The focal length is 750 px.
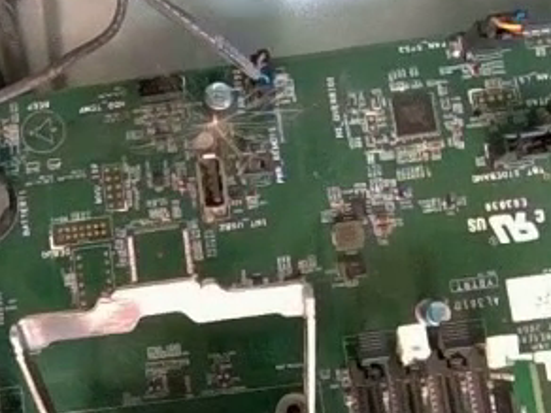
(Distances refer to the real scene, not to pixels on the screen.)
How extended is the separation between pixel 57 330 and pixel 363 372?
0.079 metres

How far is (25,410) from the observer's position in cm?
19.1

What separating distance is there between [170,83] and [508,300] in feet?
0.350

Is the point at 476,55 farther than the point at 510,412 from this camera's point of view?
Yes

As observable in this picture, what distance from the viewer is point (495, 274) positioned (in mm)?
207

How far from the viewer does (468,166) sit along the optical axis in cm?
21.2

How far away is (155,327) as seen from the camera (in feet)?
0.649

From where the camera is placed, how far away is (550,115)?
21.6cm

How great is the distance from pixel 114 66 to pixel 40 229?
0.056m

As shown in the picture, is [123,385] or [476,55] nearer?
[123,385]

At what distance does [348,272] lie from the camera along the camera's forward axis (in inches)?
8.02

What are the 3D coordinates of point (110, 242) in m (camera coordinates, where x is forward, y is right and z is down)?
(0.201, -0.045, 0.010)

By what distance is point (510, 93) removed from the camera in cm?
21.7

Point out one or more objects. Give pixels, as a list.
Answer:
- cpu cover (170, 302)

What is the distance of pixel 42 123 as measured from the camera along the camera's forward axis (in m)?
0.206

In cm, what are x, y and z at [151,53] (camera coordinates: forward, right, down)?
(22.7, -3.8, -4.6)

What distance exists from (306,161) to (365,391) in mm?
63
